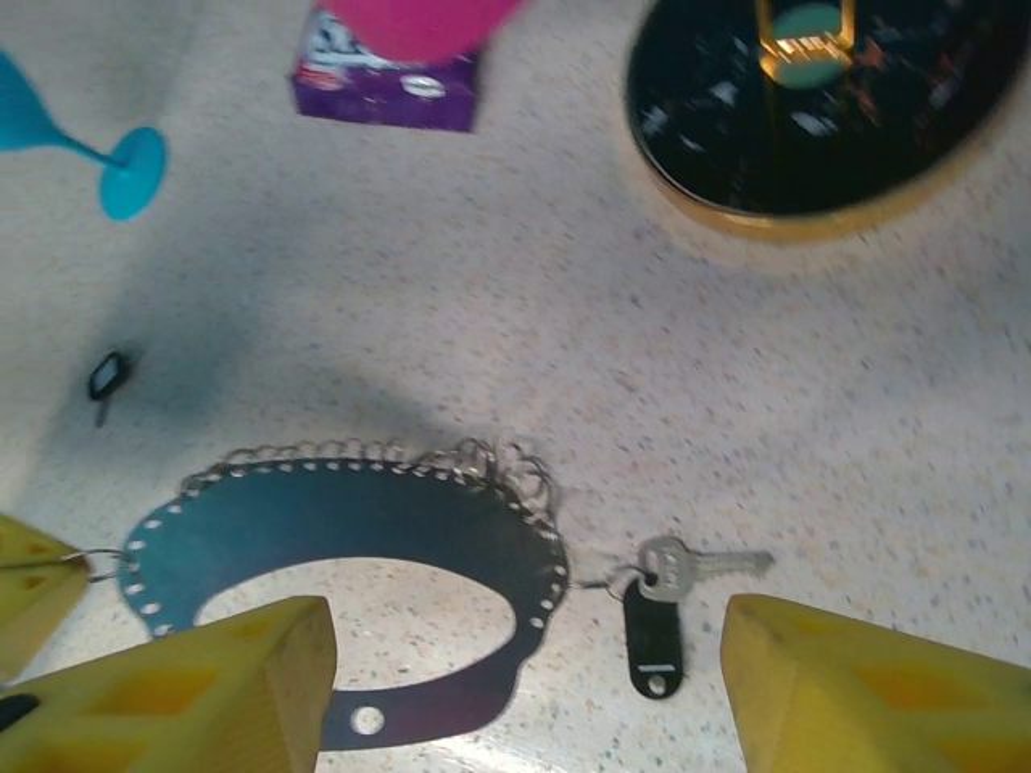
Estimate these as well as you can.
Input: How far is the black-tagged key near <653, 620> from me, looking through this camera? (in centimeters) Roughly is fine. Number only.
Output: 26
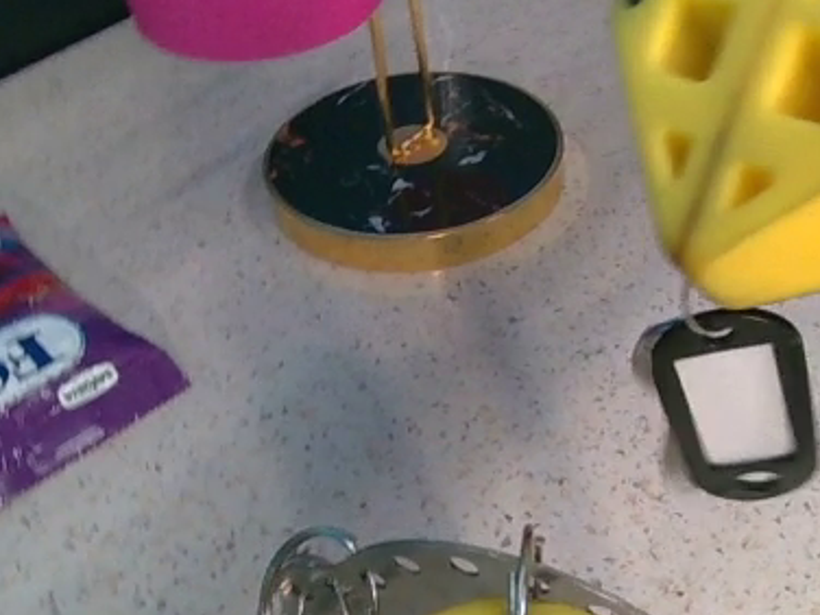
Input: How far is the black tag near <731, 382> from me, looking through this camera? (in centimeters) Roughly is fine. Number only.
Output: 12
